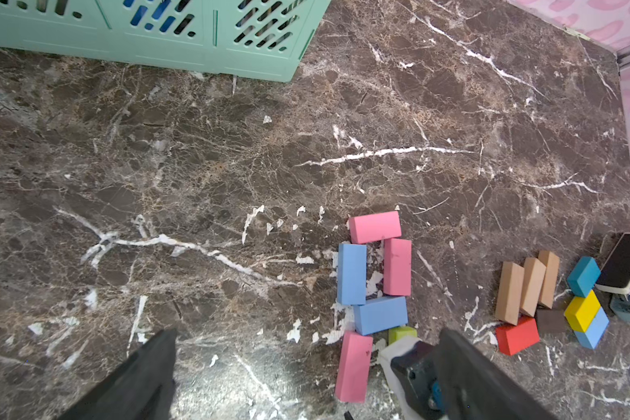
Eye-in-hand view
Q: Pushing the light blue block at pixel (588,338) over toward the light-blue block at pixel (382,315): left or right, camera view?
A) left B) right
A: A
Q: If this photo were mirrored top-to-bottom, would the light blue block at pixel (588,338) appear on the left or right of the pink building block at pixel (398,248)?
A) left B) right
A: B
